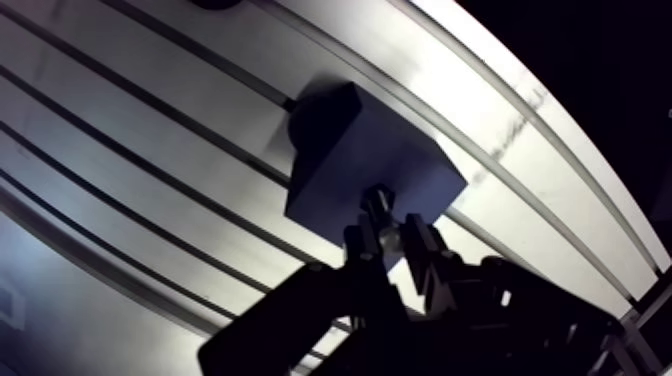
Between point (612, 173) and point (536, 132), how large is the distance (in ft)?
0.337

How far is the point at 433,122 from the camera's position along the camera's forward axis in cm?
26.2

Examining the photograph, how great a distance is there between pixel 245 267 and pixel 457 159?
0.192 meters

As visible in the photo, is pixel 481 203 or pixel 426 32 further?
pixel 481 203

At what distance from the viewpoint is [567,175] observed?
0.275 metres

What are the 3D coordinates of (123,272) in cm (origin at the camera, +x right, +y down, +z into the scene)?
(-18.9, 7.7, 32.6)

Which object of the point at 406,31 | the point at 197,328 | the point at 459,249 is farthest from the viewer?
the point at 197,328

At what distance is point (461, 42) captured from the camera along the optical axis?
234 mm

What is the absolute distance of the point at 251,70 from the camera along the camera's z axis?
243 mm

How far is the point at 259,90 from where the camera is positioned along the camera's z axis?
25.5 centimetres

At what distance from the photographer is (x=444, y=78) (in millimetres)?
244

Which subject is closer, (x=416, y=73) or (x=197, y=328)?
(x=416, y=73)

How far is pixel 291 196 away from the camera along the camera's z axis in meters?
0.217

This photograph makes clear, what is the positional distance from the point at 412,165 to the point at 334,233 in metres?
0.058

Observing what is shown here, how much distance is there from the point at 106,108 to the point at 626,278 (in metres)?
0.546

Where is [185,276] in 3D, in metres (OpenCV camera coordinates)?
(-0.122, 0.076, 0.323)

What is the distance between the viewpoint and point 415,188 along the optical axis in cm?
20.3

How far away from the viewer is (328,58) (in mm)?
240

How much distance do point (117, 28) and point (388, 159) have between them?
207mm

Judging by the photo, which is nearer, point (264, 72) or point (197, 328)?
point (264, 72)

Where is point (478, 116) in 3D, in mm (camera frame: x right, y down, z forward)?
(112, -54, 256)

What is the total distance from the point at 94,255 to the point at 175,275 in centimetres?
8.6

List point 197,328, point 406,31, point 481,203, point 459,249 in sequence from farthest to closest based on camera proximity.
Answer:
1. point 197,328
2. point 459,249
3. point 481,203
4. point 406,31
